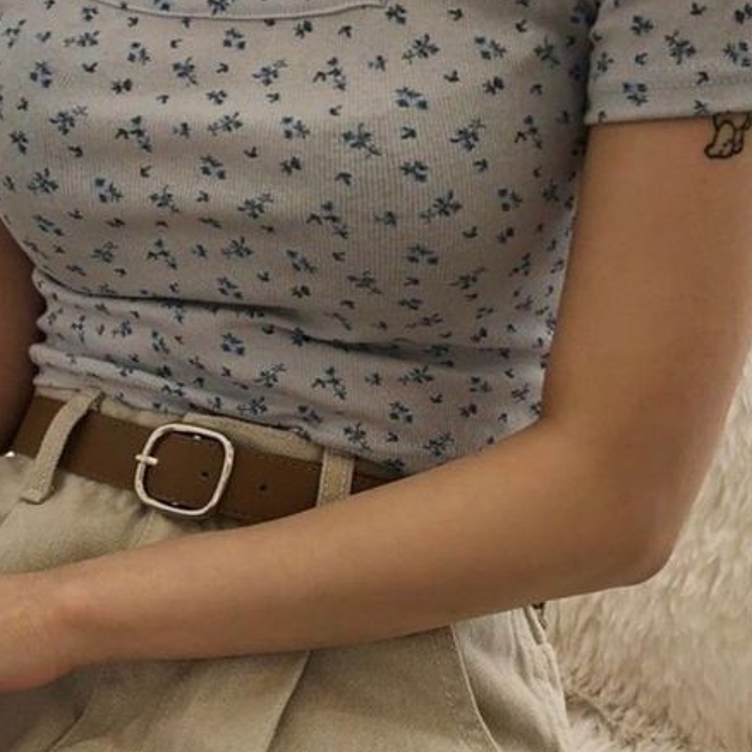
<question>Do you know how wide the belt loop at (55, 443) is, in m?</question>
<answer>Probably around 0.011 m.</answer>
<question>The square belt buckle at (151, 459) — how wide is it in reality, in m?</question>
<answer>I'd put it at 0.045 m.</answer>
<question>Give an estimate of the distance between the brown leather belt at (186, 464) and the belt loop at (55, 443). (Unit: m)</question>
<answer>My estimate is 0.067 m.</answer>
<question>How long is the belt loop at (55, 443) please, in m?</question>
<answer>0.055 m or so.</answer>
